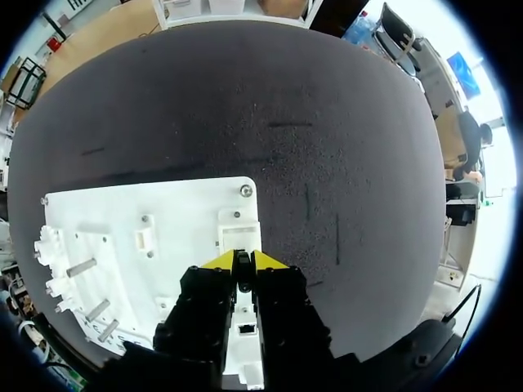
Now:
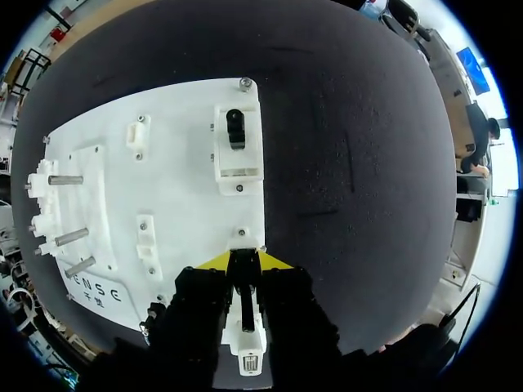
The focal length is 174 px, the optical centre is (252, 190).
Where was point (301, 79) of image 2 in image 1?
[297, 165]
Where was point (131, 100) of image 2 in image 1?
[130, 191]
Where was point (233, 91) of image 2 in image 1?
[233, 195]
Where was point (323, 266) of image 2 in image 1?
hidden
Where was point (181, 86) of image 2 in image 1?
[179, 183]
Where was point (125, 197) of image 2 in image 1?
[142, 282]
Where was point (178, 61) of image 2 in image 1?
[171, 143]
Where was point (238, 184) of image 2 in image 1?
hidden
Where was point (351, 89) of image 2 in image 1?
[346, 164]
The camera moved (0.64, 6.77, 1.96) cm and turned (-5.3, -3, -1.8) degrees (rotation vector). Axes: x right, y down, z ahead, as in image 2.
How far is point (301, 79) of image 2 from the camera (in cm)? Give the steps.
Match in image 1: (297, 165)
Lens distortion: too large to triangulate
Depth by eye ≈ 13.3 cm
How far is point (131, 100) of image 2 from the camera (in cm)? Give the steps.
Match in image 1: (130, 191)
Lens distortion: too large to triangulate
Depth by eye ≈ 11.3 cm
